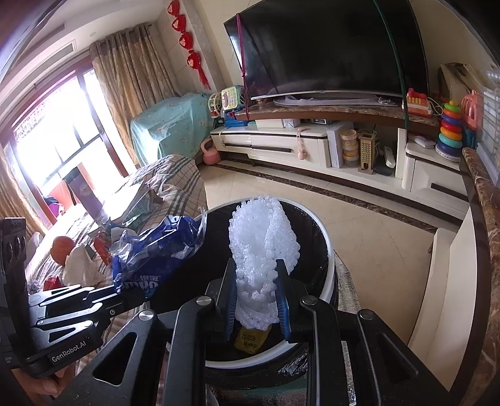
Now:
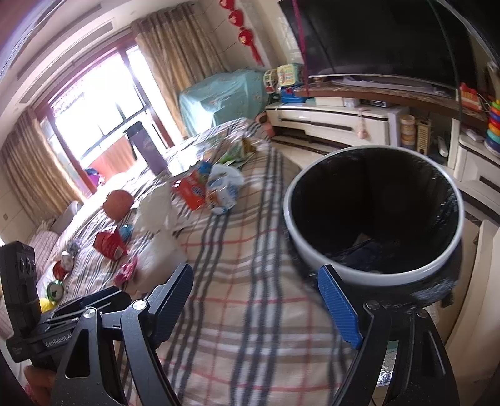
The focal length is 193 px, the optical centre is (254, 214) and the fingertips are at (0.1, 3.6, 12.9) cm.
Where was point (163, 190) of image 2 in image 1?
[80, 251]
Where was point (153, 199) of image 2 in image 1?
[74, 259]
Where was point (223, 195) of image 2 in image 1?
[114, 261]
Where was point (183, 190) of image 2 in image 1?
[98, 247]
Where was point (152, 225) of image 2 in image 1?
[75, 281]
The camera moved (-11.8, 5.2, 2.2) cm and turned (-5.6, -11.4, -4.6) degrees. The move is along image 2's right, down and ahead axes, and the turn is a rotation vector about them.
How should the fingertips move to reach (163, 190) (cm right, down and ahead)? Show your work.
In image 1: (80, 251)
Lens distortion: too large to triangulate
Depth ≈ 26.1 cm
Right of the camera ≈ -13.4 cm
Down from the camera ≈ -3.5 cm
From the fingertips = (right, down, depth) − fingertips = (-13.4, -3.5, 26.1) − (0.1, 3.6, 12.9) = (-13.5, -7.1, 13.2) cm
Would closing now pinch that exact spot? no
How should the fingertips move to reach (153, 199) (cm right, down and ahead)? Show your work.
In image 1: (74, 259)
Lens distortion: too large to triangulate
Depth ≈ 25.4 cm
Right of the camera ≈ -14.7 cm
Down from the camera ≈ -2.2 cm
From the fingertips = (right, down, depth) − fingertips = (-14.7, -2.2, 25.4) − (0.1, 3.6, 12.9) = (-14.8, -5.8, 12.5) cm
Would closing now pinch that exact spot? no
